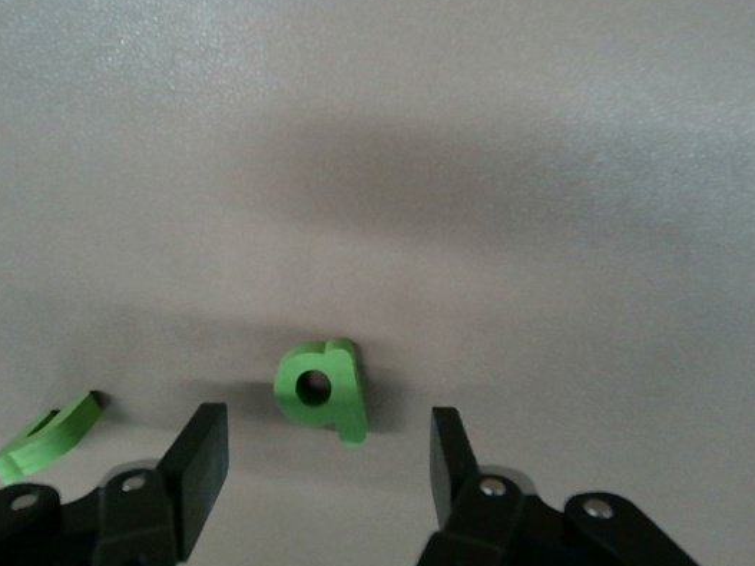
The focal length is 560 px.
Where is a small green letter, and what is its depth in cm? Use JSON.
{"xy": [334, 403], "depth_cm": 16.2}
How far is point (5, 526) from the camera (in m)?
0.10
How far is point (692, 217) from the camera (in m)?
0.16
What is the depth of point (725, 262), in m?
0.16
